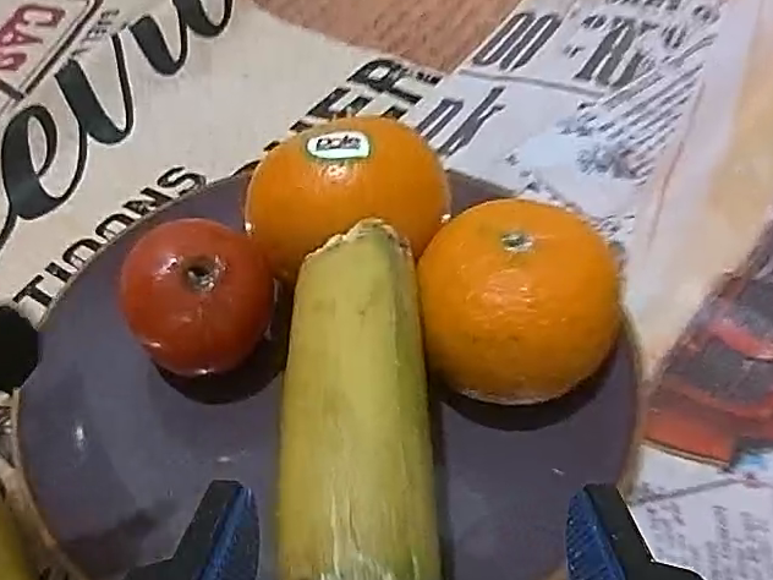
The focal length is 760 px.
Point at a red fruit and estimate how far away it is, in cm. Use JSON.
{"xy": [195, 285], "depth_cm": 21.4}
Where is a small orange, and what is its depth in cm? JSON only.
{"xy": [521, 285], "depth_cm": 20.5}
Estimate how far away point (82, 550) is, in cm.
18.5
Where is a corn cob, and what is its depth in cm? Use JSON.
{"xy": [357, 556], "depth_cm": 15.3}
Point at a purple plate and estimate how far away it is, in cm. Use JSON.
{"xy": [120, 439], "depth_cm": 22.3}
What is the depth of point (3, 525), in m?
0.194
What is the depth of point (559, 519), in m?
0.194
